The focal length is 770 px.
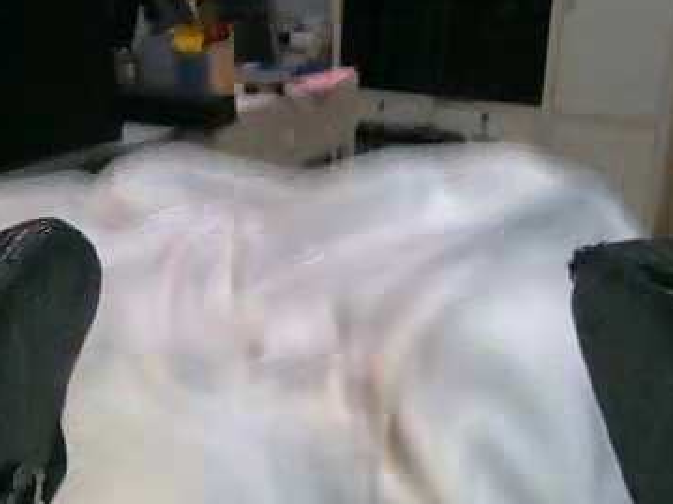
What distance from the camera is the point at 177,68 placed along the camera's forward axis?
106.6 centimetres

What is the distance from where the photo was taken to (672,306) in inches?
3.30

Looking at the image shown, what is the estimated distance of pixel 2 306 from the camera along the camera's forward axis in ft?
0.238

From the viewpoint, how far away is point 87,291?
10.0 centimetres

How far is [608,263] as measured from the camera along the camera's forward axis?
9.8 cm

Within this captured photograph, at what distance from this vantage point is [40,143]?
85.3cm

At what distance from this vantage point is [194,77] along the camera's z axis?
1.081 meters
